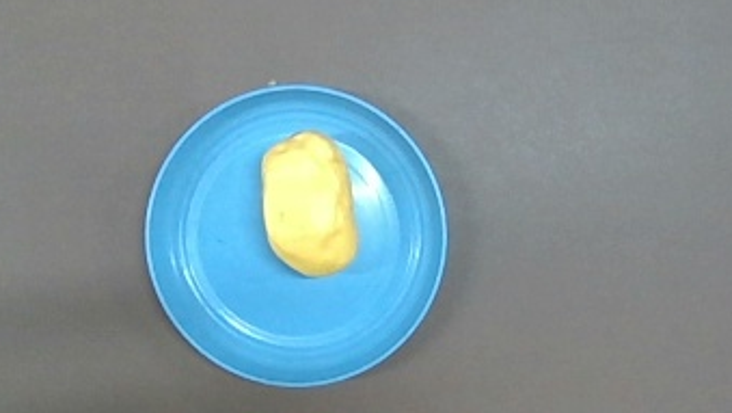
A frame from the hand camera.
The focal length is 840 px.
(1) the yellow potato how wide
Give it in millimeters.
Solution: 54
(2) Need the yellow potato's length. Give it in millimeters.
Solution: 88
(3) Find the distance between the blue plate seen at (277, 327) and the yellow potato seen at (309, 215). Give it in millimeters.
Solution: 92
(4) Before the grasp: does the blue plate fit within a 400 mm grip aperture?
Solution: yes
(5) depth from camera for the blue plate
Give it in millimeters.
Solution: 565
